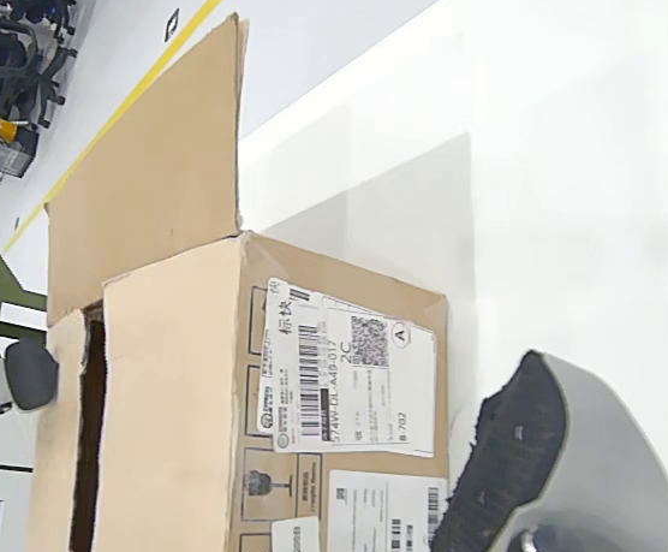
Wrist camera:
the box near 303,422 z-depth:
0.273 m.
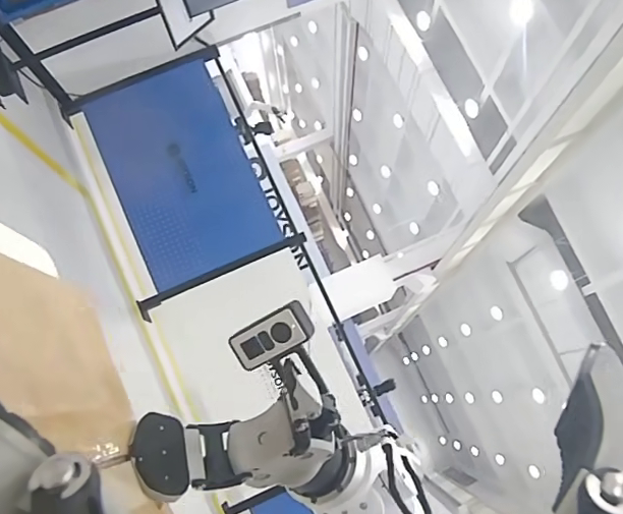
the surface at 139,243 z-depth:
3.337 m.
